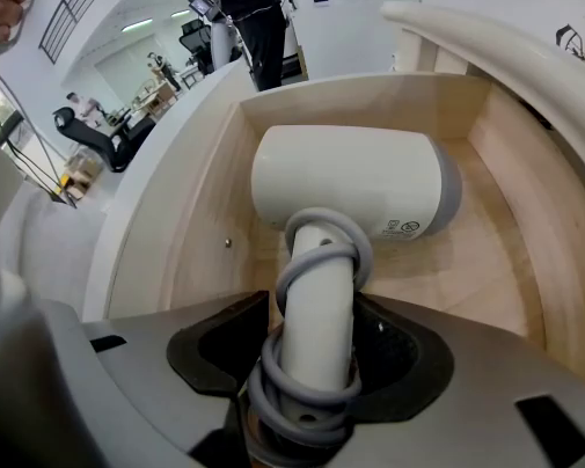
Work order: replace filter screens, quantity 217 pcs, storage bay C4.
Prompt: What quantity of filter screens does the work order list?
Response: 217 pcs

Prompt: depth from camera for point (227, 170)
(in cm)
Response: Approximately 11.6 cm.

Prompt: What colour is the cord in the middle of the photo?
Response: Grey

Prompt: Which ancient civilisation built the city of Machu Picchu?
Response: Machu Picchu was built by the Inca, though in the 15th century rather than in ancient times.

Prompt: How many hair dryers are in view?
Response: There is one hair dryer.

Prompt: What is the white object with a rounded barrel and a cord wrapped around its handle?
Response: It is a hair dryer.

